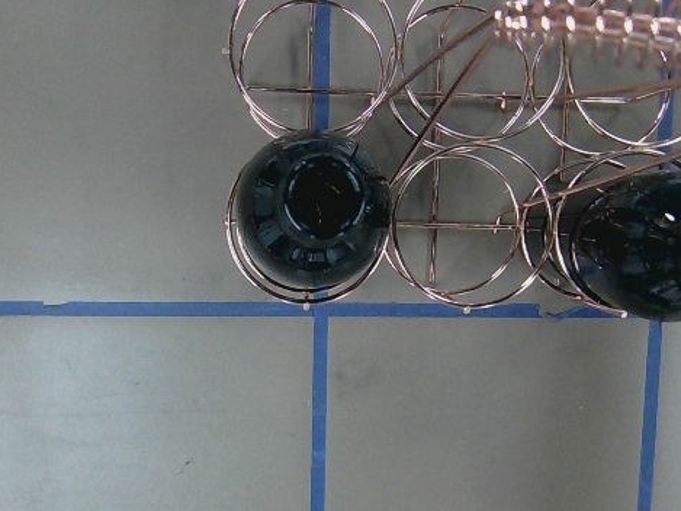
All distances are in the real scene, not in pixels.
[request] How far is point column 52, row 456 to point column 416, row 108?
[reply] around 349 mm
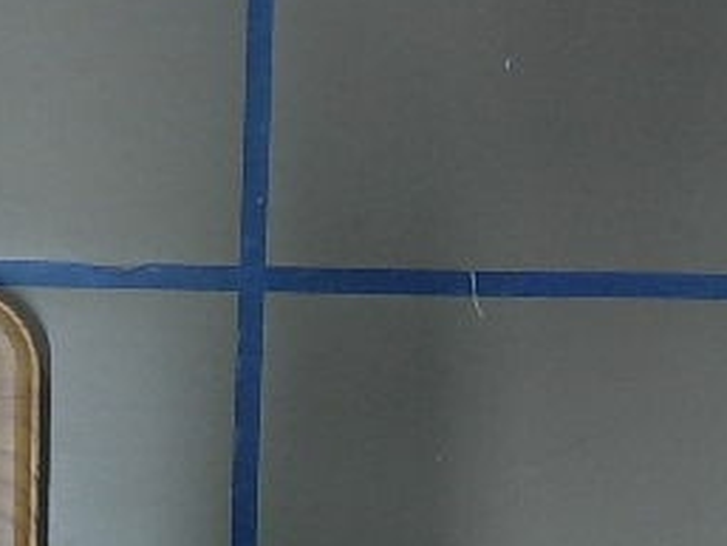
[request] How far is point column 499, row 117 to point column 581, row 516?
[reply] around 161 mm
